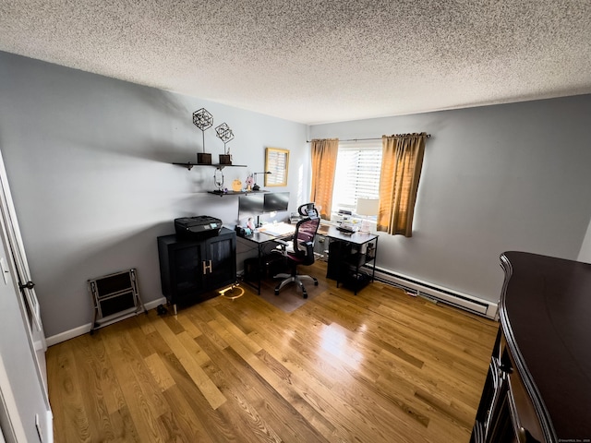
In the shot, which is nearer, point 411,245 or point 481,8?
point 481,8

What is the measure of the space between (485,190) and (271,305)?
2712 millimetres

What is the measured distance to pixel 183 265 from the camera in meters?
2.52

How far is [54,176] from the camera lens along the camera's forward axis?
1899 millimetres

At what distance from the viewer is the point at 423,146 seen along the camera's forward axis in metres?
2.87

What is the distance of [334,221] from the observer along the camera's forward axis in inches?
158

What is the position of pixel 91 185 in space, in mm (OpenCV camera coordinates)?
(-1804, -323, 2080)

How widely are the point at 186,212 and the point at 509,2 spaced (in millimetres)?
2921

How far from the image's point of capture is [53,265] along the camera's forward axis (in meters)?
1.99

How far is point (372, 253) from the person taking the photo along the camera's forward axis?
3449 millimetres

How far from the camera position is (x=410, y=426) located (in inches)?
60.1

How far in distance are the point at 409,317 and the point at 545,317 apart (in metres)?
2.10

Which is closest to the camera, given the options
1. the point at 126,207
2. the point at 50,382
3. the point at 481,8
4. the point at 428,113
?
the point at 481,8

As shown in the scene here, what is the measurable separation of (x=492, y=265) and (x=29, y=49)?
14.5 ft

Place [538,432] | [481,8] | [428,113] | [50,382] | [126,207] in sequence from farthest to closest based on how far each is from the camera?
[428,113] > [126,207] > [50,382] > [481,8] > [538,432]

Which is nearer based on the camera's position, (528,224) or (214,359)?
(214,359)

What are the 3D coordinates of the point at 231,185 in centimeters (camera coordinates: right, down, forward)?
(-86, -49, 315)

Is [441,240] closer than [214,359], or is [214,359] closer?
[214,359]

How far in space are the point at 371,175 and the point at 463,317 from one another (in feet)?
6.88

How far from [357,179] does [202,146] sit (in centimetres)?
226

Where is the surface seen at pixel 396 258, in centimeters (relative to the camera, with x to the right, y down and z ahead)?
(143, 53, 333)

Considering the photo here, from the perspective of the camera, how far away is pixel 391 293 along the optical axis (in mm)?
3150

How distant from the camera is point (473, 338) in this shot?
2.35m
